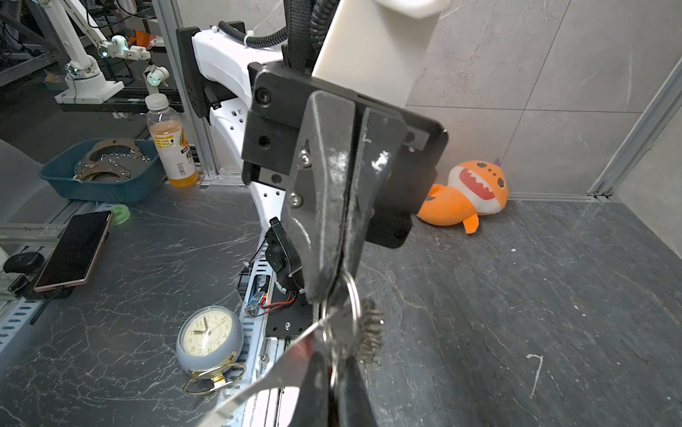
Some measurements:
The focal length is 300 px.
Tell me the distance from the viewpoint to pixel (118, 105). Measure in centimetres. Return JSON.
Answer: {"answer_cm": 98.6}
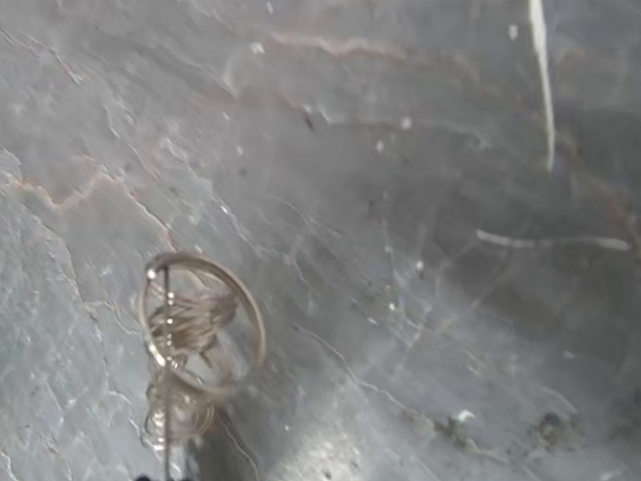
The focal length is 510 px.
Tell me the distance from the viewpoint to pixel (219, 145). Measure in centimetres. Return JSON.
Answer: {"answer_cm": 19.7}
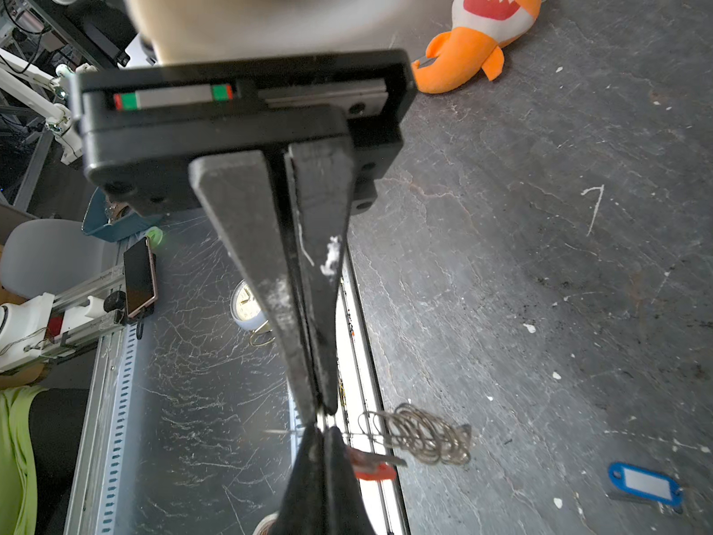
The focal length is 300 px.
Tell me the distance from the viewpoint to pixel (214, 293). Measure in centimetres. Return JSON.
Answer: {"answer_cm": 54.1}
